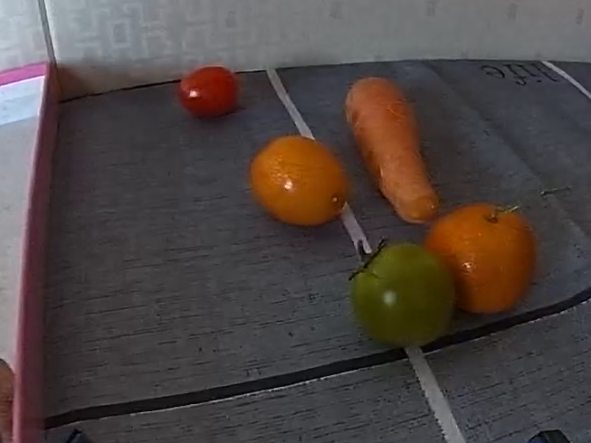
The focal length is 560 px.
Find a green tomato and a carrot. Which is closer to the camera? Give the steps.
Green tomato: pixel (402, 292), depth ~ 16.4 cm
Carrot: pixel (394, 148), depth ~ 22.5 cm
Compare the depths: 16.4 < 22.5
Answer: green tomato
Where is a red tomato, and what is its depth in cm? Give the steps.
Location: (209, 90)
Endpoints: (177, 92), (239, 92)
Apparent size = 239 - 177 = 62 px
True size ~ 3.1 cm
Depth = focal length * true size / apparent size = 560 * 3.1 / 62 = 28.0 cm
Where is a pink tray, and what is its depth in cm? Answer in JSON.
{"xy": [30, 278], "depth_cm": 16.5}
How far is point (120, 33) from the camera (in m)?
0.275
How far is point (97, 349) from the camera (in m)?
0.175
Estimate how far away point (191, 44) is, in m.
0.292
